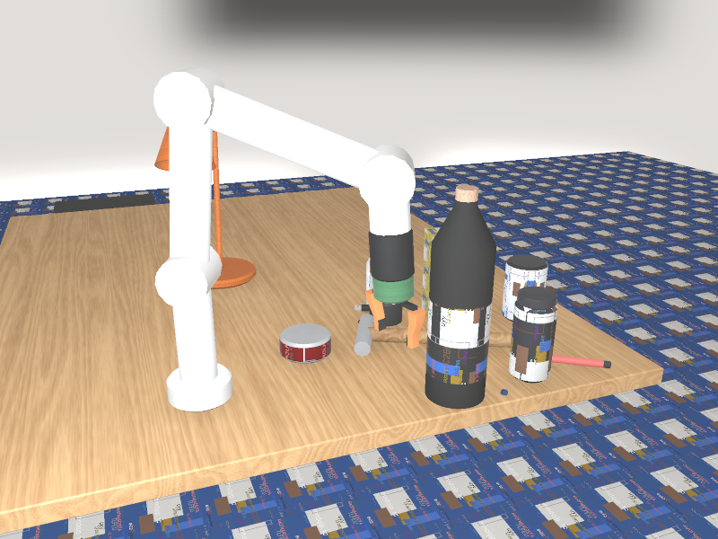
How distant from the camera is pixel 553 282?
347.3 centimetres

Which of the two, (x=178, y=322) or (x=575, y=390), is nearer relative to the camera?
(x=178, y=322)

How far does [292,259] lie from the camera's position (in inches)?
60.81

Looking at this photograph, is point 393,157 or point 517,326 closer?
point 393,157

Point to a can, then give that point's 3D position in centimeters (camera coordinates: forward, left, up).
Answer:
(305, 343), at (107.3, 8.5, -11.8)

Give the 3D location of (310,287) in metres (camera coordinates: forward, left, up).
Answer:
(1.388, 0.101, -0.036)

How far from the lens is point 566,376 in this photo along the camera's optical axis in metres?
1.048

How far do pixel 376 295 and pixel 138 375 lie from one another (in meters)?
0.414

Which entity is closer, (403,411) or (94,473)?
(94,473)

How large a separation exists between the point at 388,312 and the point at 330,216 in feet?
2.330

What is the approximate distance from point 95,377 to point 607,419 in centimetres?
181.1

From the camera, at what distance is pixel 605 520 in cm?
184.1

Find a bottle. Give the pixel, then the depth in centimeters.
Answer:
[459,304], 90.5 centimeters

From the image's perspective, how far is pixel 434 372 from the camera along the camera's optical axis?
959mm

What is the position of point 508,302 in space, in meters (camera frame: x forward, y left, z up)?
(1.227, -0.272, -0.060)

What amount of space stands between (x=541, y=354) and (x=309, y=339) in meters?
0.362

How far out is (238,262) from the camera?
146.9cm

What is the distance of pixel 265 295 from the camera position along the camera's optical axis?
1347 mm

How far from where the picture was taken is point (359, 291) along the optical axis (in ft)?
4.483
